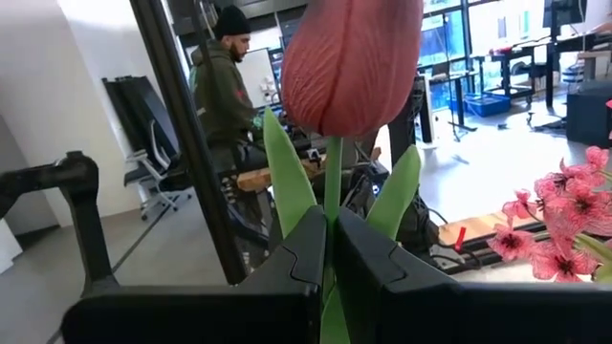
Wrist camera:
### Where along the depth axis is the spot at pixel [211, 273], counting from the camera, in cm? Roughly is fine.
231

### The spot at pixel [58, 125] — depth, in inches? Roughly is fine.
141

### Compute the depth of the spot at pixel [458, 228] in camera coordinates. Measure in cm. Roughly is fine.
79

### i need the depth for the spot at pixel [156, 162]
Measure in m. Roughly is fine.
3.89

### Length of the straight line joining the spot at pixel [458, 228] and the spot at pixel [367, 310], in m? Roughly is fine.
0.82

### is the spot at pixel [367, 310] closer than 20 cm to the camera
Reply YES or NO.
YES

